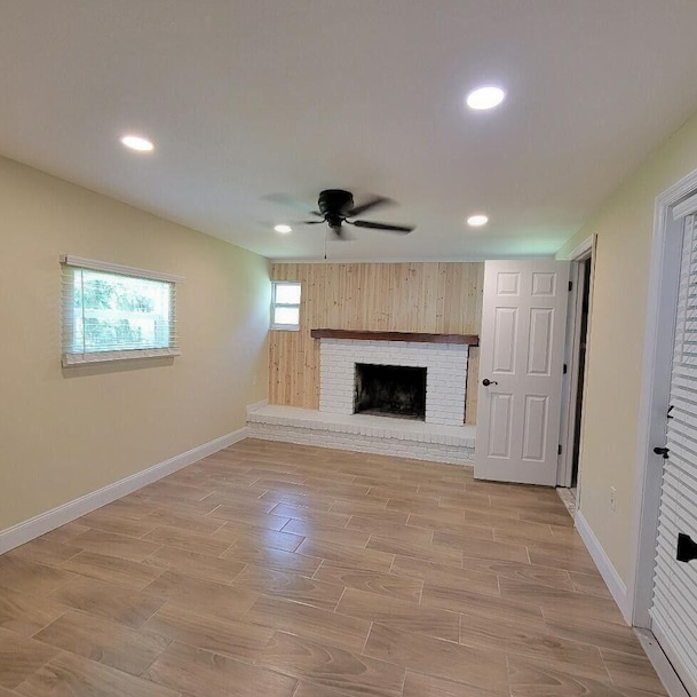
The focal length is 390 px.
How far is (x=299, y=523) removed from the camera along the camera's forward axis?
9.38 ft

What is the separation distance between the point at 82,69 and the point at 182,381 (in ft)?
9.45

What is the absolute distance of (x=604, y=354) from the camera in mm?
2586

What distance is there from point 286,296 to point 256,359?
3.29 ft

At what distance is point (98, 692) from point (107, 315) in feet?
7.70

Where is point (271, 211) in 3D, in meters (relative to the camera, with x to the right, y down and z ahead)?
(-0.61, -1.09, 3.08)

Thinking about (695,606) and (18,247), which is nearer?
(695,606)

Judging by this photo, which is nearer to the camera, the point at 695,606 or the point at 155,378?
the point at 695,606

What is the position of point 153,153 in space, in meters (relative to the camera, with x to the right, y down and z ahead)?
(-1.06, -1.06, 2.10)

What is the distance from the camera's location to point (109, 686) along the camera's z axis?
1539 millimetres

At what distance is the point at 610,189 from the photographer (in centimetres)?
244

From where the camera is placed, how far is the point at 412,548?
103 inches

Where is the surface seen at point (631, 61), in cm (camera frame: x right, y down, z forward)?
(92, -94, 128)

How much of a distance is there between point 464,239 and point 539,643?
3.19m

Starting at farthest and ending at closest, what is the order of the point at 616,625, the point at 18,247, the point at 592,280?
the point at 592,280, the point at 18,247, the point at 616,625

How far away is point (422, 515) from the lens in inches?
121

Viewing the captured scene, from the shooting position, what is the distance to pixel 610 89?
144cm

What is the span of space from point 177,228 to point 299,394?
272 cm

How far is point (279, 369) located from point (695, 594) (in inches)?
184

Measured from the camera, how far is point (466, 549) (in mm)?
2616

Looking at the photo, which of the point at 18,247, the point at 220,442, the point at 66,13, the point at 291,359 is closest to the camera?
the point at 66,13

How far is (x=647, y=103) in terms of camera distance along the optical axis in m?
1.52
